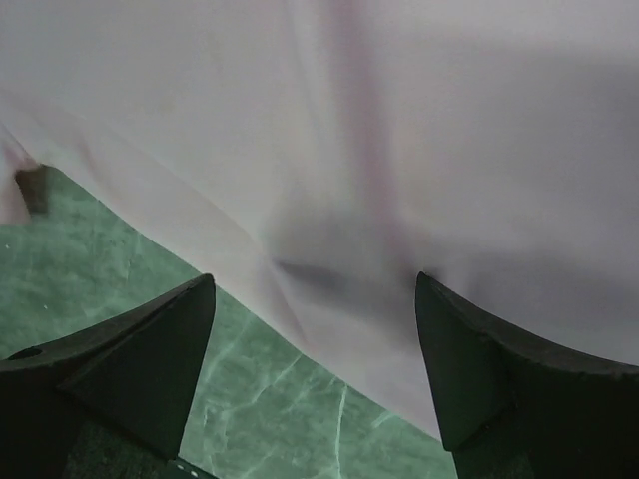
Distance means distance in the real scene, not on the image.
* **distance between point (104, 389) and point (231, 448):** 188 mm
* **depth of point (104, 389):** 77 mm
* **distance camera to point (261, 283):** 181 mm
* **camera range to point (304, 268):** 169 mm
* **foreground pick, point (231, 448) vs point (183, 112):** point (183, 112)
